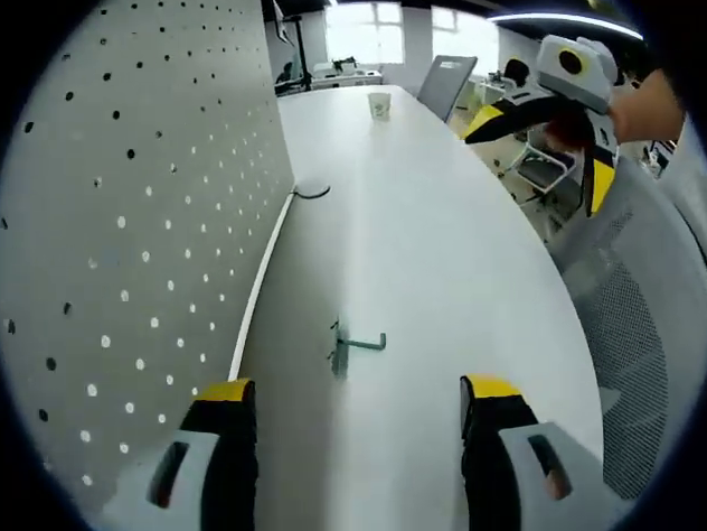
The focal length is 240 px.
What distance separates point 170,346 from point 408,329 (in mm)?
180

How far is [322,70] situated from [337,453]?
3988 millimetres

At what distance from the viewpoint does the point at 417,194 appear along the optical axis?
1.064ft

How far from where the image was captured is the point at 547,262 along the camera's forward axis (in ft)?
0.738

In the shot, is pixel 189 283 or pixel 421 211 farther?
pixel 421 211

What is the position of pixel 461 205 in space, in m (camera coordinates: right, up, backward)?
(0.152, 0.085, -0.303)

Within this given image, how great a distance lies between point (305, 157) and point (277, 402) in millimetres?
441

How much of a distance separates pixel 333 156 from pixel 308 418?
43.7 cm

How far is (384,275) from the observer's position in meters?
0.233

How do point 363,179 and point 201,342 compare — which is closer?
point 201,342

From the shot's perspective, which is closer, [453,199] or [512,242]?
[512,242]

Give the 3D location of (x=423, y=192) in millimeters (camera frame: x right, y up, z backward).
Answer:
(103, 109, -328)

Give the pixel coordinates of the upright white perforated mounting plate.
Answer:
[118,242]

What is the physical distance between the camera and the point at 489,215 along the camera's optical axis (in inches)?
11.25

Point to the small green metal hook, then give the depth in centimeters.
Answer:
(340, 357), 18.2 centimeters

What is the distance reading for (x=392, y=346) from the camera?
184 millimetres

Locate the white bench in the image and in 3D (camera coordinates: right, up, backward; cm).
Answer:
(442, 266), at (9.3, 0.0, -23.5)

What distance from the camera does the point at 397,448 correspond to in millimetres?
129

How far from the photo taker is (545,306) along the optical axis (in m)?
0.188

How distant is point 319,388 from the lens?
165mm
